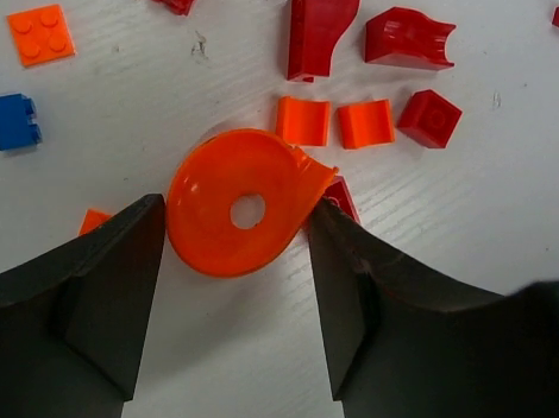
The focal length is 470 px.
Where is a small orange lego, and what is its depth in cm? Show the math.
Pixel: (38, 30)
Edge pixels: (14, 42), (67, 28)
Size in pixels = √((67 − 14)² + (42 − 28)²) = 55 px
Physical size ≈ 1.6 cm
Distance = focal length × physical size ÷ size in pixels = 470 × 1.6 ÷ 55 = 13.7 cm
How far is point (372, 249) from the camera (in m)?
0.097
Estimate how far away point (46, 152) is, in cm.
14.6
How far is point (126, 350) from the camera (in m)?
0.107
